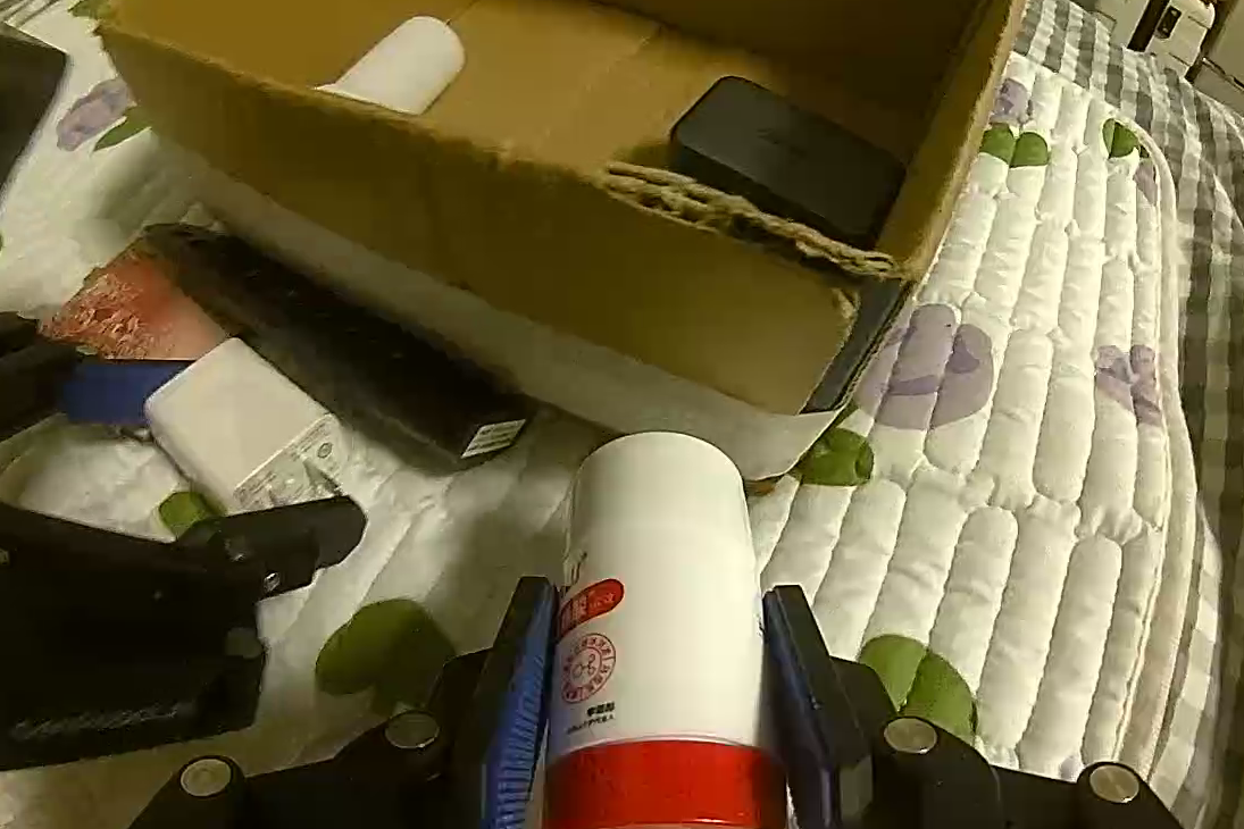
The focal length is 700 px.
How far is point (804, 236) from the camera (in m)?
0.093
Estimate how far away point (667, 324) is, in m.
0.124
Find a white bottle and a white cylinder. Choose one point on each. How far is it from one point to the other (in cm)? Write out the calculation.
White bottle: pixel (662, 656), depth: about 9.4 cm
White cylinder: pixel (401, 66), depth: about 21.9 cm
Gap in the image plane: about 18.7 cm
Depth gap = 21.9 - 9.4 = 12.5 cm
Straight-line distance = sqrt(gap in the image plane^2 + depth gap^2) = sqrt(18.7^2 + 12.5^2) = 22.5 cm
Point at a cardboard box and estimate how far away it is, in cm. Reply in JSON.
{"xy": [549, 225], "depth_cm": 11.3}
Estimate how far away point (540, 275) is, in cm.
12.7
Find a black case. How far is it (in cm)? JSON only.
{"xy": [782, 157], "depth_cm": 19.4}
